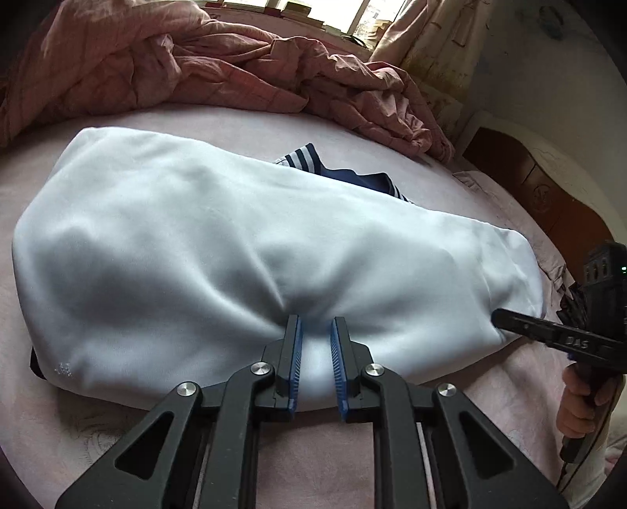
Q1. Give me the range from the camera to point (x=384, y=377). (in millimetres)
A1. 77 mm

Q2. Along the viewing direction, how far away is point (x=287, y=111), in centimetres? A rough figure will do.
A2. 48 cm

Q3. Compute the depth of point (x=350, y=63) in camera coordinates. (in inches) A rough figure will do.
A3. 20 in

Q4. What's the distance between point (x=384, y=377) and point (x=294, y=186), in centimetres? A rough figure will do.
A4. 16 cm

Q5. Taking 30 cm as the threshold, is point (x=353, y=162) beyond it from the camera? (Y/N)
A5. Y

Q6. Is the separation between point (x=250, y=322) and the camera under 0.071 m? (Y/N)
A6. N

